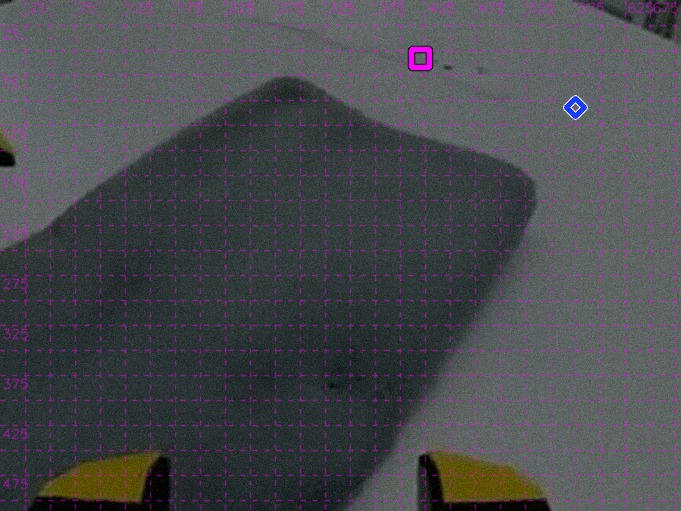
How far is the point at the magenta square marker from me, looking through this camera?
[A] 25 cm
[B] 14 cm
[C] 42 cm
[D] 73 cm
C

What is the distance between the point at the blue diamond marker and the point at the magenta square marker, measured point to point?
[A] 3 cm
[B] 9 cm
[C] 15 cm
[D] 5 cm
C

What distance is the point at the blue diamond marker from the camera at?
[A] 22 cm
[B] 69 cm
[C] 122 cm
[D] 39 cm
D

